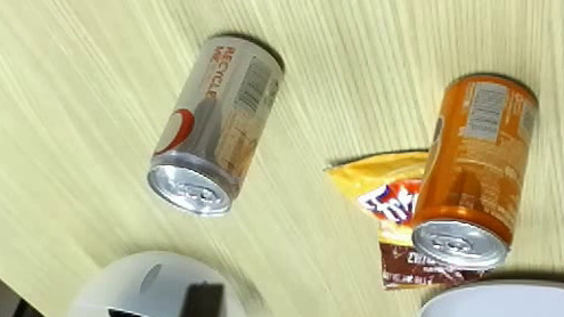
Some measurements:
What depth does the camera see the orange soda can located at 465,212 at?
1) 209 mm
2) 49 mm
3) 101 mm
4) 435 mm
4) 435 mm
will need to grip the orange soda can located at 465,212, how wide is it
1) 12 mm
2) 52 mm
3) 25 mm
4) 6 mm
2) 52 mm
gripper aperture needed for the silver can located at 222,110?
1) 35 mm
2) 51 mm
2) 51 mm
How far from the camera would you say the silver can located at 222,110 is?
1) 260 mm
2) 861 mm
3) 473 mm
3) 473 mm
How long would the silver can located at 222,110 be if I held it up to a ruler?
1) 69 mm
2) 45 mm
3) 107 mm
3) 107 mm
